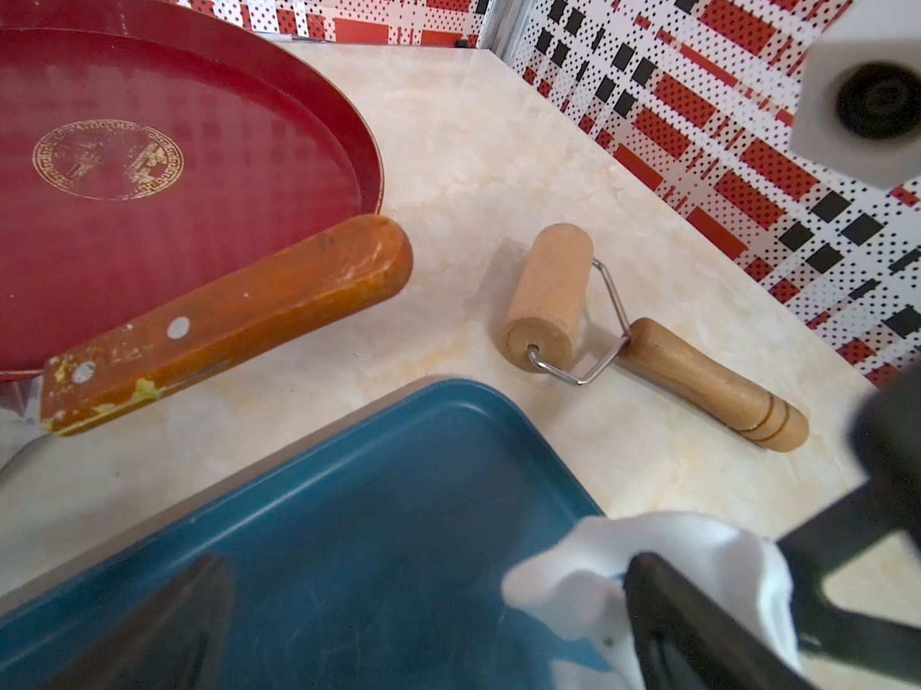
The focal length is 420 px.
What's the horizontal offset of the spatula handle near (345, 268) from the tool tip in this view?
2.2 cm left.

in the cam frame, jaws up or down toward the spatula handle near (345, 268)
Up.

Forward distance along the gripper's pointing direction, fingertips to the spatula handle near (345, 268)?
5.2 cm.

